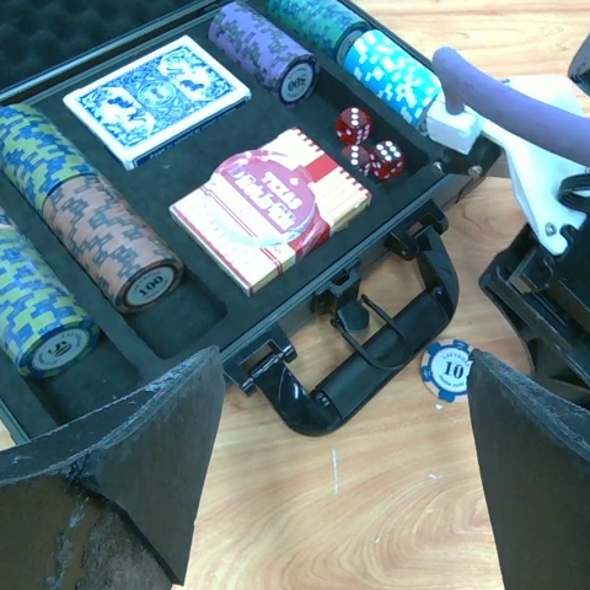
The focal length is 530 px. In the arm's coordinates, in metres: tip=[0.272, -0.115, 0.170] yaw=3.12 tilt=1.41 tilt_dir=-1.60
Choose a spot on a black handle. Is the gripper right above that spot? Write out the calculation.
Black handle: at (316, 411)
Where the gripper would land: (321, 474)
Error right in the image ≈ -0.004 m
Error up in the image ≈ 0.028 m
Image right, in the arm's axes = (cos(yaw), sin(yaw)) = (cos(3.12), sin(3.12)) = (-1.000, 0.022)
Image up, in the arm's axes = (-sin(yaw), cos(yaw)) = (-0.022, -1.000)
Move = error right × image right + error up × image up = -0.004 × (-1.000, 0.022) + 0.028 × (-0.022, -1.000) = (0.003, -0.028) m
Goal = tip + move = (0.272, -0.115) + (0.003, -0.028) = (0.275, -0.143) m
Length of the move = √(0.003² + (-0.028)²) = 0.028 m
Lined up (within 0.02 m)? 0.028 ≥ 0.02, so no
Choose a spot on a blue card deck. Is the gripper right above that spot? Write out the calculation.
Blue card deck: at (150, 103)
Where the gripper would land: (321, 474)
Error right in the image ≈ -0.111 m
Error up in the image ≈ 0.198 m
Image right, in the arm's axes = (cos(yaw), sin(yaw)) = (cos(3.12), sin(3.12)) = (-1.000, 0.022)
Image up, in the arm's axes = (-sin(yaw), cos(yaw)) = (-0.022, -1.000)
Move = error right × image right + error up × image up = -0.111 × (-1.000, 0.022) + 0.198 × (-0.022, -1.000) = (0.107, -0.200) m
Goal = tip + move = (0.272, -0.115) + (0.107, -0.200) = (0.379, -0.315) m
Length of the move = √(0.107² + (-0.200)²) = 0.227 m
Lined up (within 0.02 m)? 0.227 ≥ 0.02, so no
